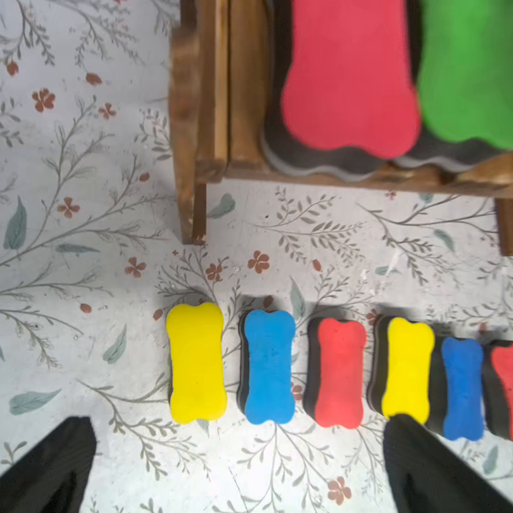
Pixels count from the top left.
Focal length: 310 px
The yellow eraser seen at 195,325 — how wide is it in reality in millimetres?

33 mm

Distance, the blue eraser seen at 461,352 to the yellow eraser seen at 195,325 in millimetres?

202 mm

How far away from the viewer does the yellow eraser seen at 195,325 sit in millimetres?

209 mm

